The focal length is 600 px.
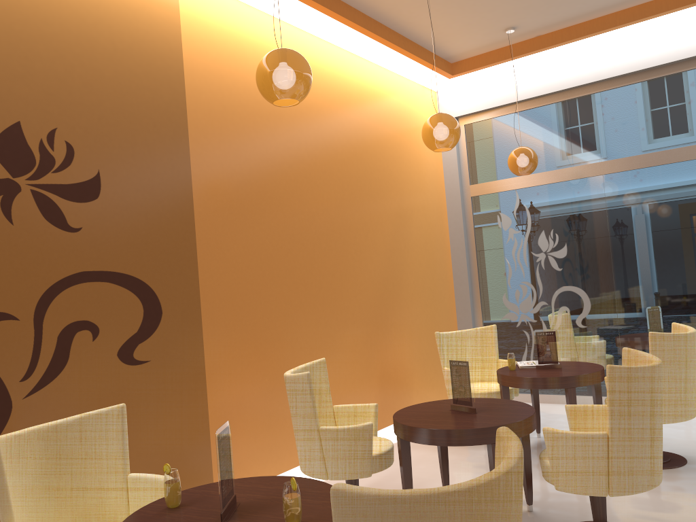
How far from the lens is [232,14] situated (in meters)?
4.76

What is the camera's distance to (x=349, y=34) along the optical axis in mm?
5660

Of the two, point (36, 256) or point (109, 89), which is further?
point (109, 89)

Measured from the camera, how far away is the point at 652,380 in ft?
10.1

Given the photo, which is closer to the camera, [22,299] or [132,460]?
[22,299]

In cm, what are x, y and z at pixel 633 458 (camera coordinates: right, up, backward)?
(143, -99, -303)

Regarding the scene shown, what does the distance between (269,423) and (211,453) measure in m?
0.60

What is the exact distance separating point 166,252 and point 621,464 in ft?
9.78

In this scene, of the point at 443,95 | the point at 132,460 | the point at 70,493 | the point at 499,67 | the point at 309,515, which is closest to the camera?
the point at 309,515

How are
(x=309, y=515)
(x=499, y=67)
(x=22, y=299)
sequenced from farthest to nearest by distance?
(x=499, y=67)
(x=22, y=299)
(x=309, y=515)

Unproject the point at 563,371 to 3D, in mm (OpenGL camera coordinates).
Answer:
(1770, -906, -4943)

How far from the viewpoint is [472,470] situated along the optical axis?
4.73m

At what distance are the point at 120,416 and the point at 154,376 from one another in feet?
2.83

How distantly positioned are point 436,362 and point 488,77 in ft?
11.3

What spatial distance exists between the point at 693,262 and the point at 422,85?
3.57m

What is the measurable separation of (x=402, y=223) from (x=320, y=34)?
84.6 inches

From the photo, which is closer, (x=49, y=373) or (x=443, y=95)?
(x=49, y=373)

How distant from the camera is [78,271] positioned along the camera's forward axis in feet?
11.6

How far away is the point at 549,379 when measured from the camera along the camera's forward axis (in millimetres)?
4727

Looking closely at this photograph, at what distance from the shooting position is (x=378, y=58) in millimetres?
6312

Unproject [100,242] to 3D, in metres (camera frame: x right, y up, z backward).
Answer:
(-1.50, 0.11, -3.66)

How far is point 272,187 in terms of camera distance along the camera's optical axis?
4948 mm

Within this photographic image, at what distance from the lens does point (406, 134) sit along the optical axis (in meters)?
6.88
